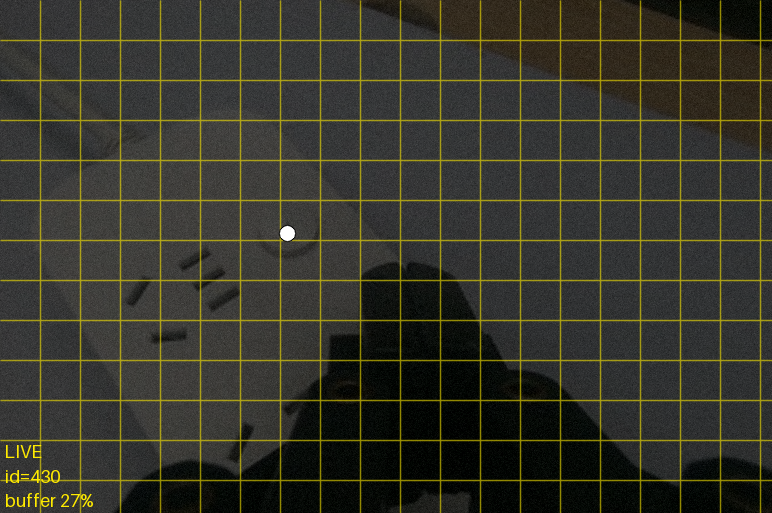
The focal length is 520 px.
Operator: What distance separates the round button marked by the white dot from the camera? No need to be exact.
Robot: around 12 cm
